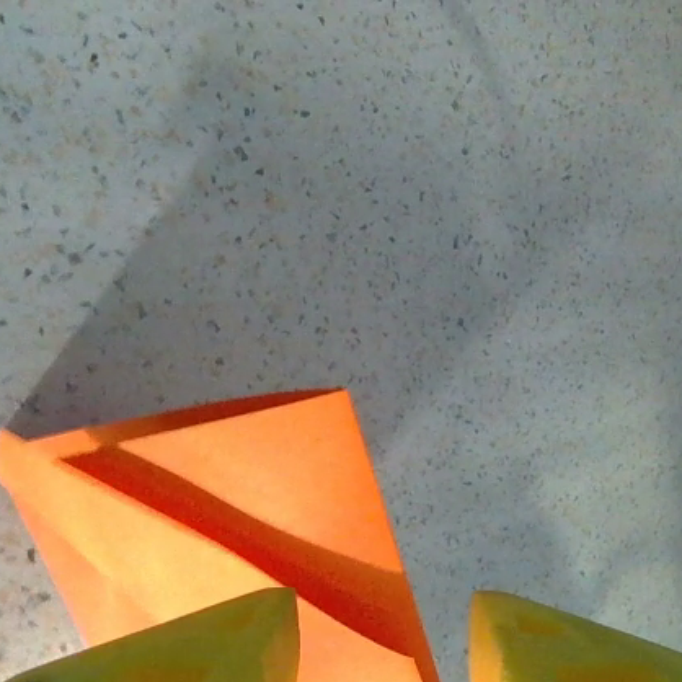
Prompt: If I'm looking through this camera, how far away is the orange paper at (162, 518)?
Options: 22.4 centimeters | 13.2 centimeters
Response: 13.2 centimeters

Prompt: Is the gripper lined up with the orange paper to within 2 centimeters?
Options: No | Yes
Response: No

